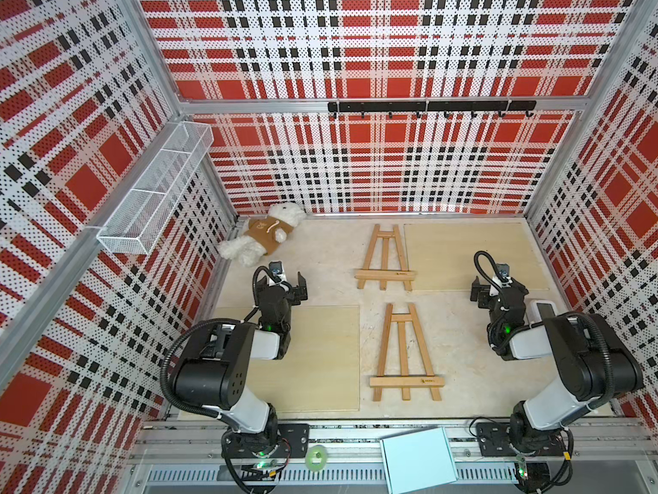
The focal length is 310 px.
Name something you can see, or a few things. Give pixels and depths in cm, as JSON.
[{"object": "green tape roll", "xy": [320, 449], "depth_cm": 74.1}, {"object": "black hook rail", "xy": [446, 106], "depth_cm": 90.1}]
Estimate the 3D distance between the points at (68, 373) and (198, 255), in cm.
50.1
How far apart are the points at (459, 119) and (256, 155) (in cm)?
68.0
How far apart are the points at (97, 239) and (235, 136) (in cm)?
52.8
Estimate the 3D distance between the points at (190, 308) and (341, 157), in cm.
69.9
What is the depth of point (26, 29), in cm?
52.4
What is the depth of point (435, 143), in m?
1.047
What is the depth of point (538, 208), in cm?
120.5
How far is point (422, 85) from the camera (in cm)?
89.2
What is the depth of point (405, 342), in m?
0.906
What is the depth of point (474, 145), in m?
1.055
